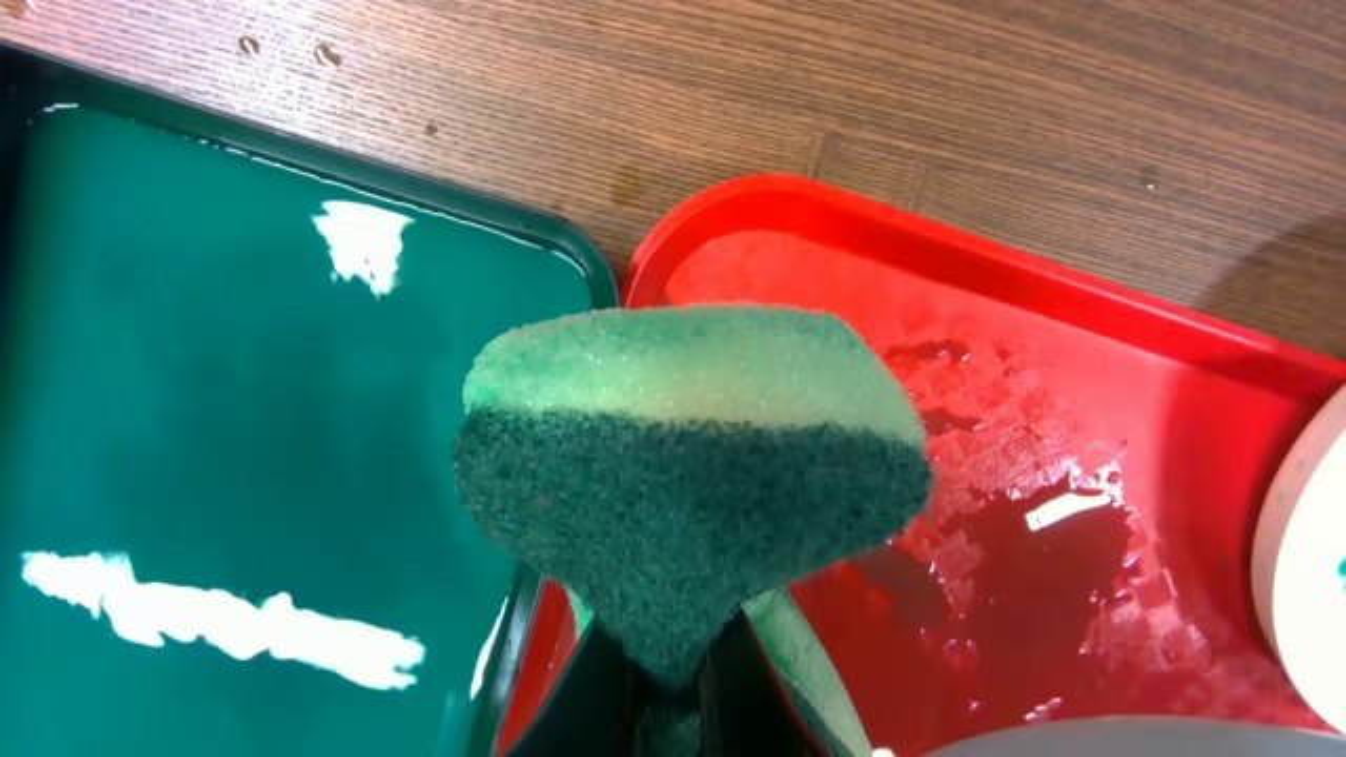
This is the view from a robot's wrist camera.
For someone behind the camera facing the same way, is the dark green tray at (x=232, y=366) on their left-hand side?
Yes
If a marble started at the dark green tray at (x=232, y=366) and rolled straight toward the left edge of the photo, would it cross the photo's centre line?
No
